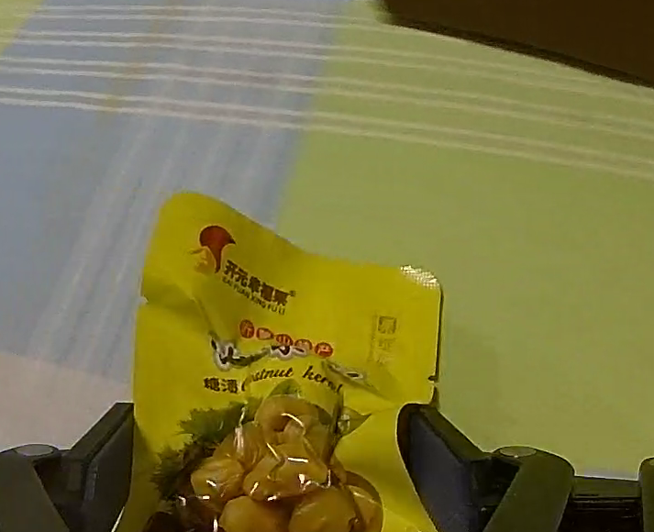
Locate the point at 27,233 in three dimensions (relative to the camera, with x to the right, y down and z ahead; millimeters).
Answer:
(-99, -11, 212)

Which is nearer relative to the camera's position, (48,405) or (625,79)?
(48,405)

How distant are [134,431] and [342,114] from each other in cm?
13.8

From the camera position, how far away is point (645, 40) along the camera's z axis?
20.8 cm

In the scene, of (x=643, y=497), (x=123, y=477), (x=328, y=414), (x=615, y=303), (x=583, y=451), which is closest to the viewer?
(x=643, y=497)

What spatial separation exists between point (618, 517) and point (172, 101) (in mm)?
202

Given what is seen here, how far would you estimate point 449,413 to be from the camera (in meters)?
0.174

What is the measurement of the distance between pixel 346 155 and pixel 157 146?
65mm

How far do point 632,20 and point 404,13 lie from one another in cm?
8.5

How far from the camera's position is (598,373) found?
0.176m

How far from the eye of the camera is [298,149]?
221 mm

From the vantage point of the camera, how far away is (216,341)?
5.45 inches

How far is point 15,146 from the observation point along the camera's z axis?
0.764 ft

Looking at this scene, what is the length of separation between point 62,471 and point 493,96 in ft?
0.611

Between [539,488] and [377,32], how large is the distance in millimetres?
200

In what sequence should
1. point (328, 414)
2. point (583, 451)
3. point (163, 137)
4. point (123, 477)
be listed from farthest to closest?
point (163, 137)
point (583, 451)
point (328, 414)
point (123, 477)

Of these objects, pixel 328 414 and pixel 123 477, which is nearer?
pixel 123 477

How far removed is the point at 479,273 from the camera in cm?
19.4

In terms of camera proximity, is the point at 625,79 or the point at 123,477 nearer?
the point at 123,477

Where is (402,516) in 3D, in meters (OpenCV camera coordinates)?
(0.015, 0.048, 0.126)

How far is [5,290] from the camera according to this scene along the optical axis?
20.2 cm

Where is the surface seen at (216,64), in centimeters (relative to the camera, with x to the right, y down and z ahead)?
(-4.0, -7.4, 24.4)

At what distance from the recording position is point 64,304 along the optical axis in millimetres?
198
